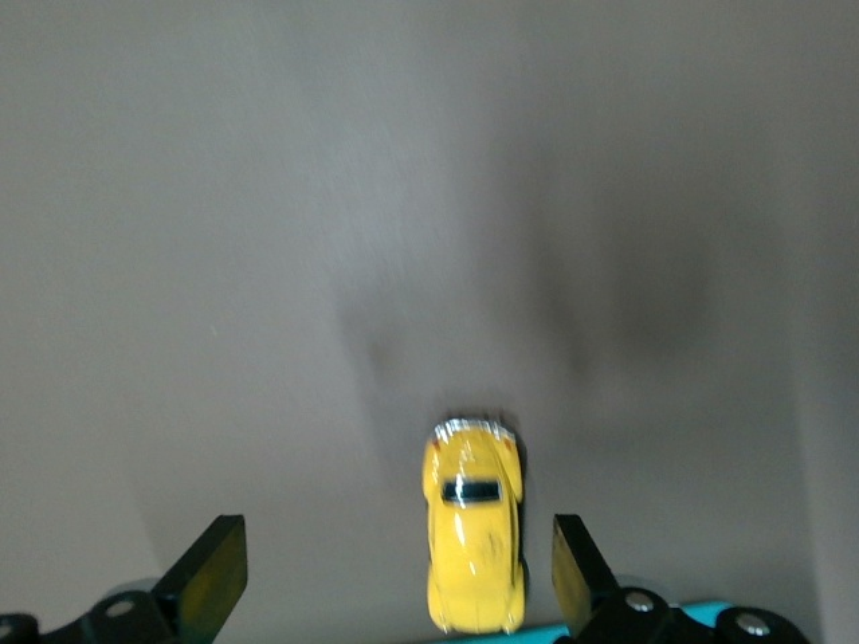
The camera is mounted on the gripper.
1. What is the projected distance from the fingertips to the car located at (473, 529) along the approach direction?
~0.055 m
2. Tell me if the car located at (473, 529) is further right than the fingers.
yes
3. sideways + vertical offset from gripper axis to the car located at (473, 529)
right 0.027 m and down 0.029 m
